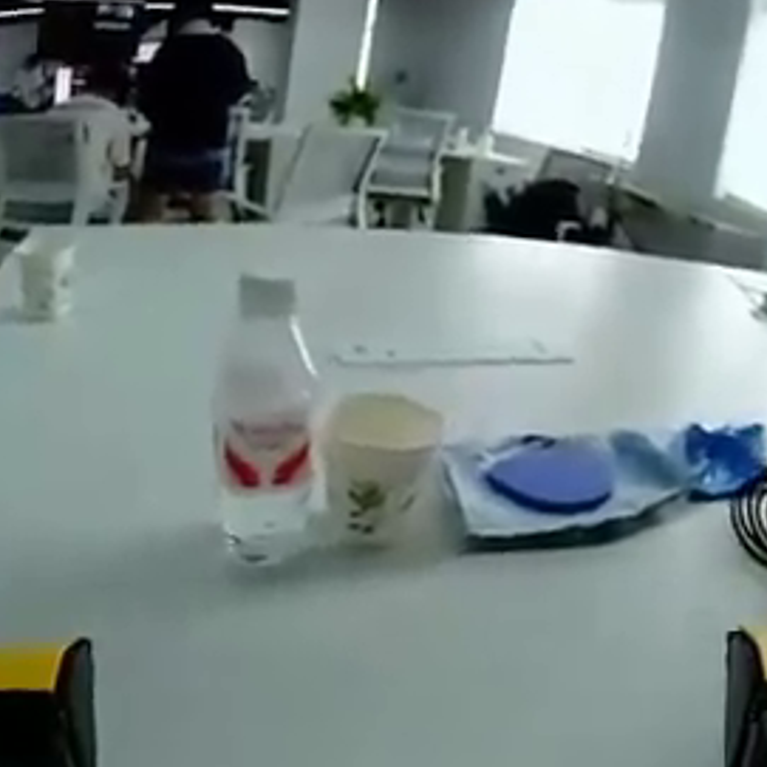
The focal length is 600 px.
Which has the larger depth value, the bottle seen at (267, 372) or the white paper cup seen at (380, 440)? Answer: the white paper cup
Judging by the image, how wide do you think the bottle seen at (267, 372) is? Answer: 1.9 inches
